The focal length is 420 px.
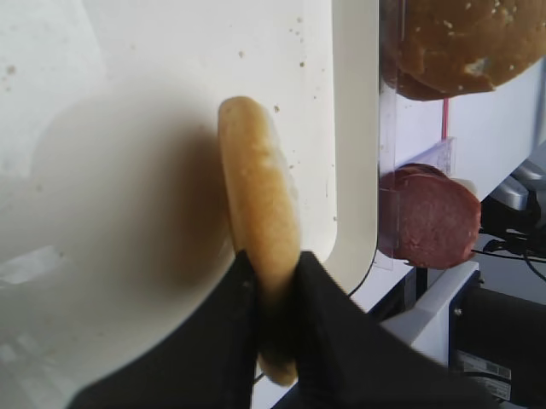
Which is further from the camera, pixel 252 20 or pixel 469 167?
pixel 469 167

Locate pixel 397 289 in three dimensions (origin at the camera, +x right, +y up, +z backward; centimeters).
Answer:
(11.2, -9.5, -38.1)

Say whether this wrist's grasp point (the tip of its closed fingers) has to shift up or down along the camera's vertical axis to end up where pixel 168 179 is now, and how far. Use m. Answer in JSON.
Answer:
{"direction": "up", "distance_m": 0.030}

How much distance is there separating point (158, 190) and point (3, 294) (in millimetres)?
59

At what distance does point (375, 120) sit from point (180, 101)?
0.396ft

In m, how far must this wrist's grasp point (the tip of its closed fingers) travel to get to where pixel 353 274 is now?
0.144

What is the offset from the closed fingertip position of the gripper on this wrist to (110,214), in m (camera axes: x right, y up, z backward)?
(-0.058, 0.017, -0.026)

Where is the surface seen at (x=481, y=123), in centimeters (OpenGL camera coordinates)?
(23.5, 7.0, -47.8)

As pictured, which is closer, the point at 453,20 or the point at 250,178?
the point at 250,178

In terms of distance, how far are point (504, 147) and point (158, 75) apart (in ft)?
1.809

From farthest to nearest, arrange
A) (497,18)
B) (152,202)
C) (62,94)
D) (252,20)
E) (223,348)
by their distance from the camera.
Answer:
(497,18), (252,20), (152,202), (62,94), (223,348)

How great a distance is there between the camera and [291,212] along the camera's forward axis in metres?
0.107

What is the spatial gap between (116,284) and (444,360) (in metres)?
0.374

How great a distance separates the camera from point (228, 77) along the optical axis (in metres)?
0.178

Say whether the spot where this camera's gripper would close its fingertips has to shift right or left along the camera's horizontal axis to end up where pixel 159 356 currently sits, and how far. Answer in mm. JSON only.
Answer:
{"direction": "left", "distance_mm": 19}

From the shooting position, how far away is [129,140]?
14.8cm

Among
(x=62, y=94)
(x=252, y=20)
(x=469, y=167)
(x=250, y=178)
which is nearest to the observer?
(x=250, y=178)

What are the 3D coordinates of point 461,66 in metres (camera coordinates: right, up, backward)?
(0.101, 0.063, -0.227)

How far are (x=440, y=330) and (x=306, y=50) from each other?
0.311 metres

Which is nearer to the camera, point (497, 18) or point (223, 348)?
point (223, 348)

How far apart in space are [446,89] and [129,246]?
190 millimetres

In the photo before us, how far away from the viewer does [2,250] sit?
0.123 m

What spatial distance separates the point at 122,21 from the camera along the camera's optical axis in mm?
141

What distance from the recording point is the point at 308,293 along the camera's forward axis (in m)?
0.091

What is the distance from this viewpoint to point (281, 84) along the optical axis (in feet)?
0.673

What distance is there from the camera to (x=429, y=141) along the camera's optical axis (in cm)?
37.2

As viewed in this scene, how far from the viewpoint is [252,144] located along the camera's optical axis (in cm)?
10.8
